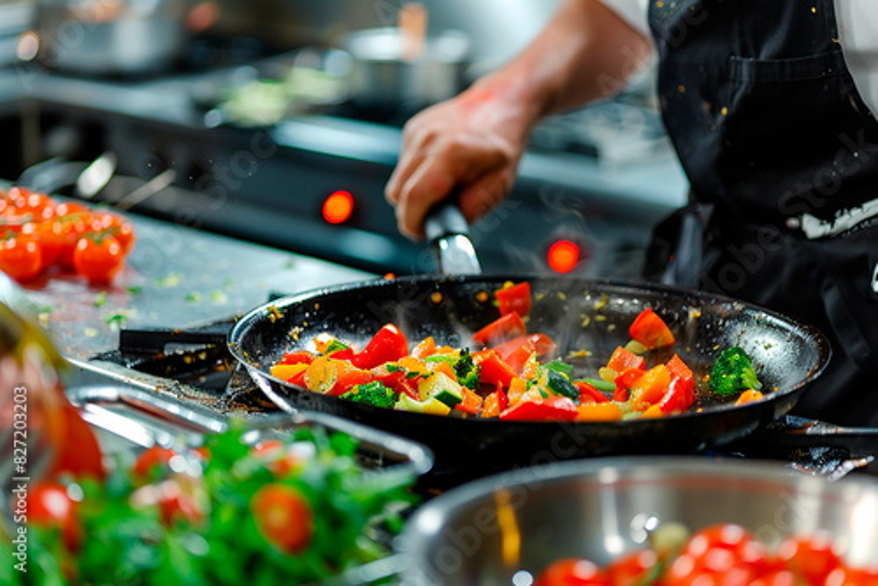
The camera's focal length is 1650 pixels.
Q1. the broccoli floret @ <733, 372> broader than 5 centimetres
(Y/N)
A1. N

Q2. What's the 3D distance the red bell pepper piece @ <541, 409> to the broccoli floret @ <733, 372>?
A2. 13.8 centimetres

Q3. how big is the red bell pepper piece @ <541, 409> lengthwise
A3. 3.6 centimetres

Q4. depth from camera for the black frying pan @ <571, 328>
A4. 102.4 centimetres

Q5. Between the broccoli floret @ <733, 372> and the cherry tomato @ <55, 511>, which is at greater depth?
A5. The broccoli floret

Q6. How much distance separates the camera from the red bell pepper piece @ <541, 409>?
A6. 81.0 centimetres

